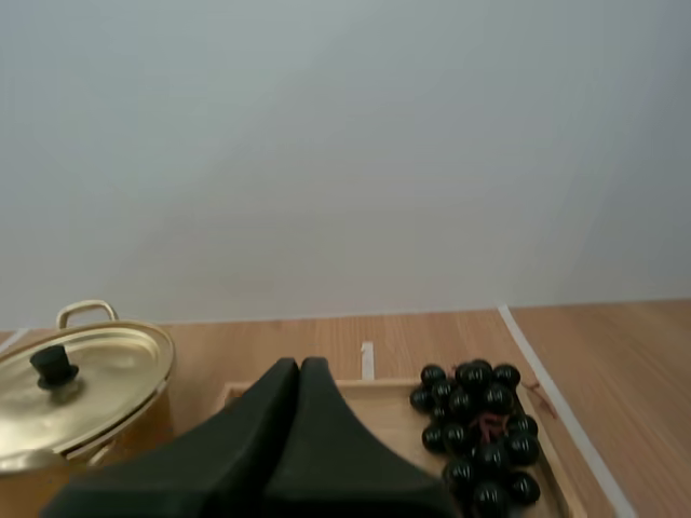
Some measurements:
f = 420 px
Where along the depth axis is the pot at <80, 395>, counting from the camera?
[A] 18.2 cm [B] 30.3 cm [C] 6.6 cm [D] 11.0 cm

[B]

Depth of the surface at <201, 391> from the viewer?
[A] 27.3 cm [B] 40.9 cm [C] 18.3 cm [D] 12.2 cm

[B]

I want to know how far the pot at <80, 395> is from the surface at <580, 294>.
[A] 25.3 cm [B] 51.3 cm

[B]

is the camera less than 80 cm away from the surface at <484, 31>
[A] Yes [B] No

[A]

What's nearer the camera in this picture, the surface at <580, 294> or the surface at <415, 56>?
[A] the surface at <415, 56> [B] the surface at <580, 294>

[A]

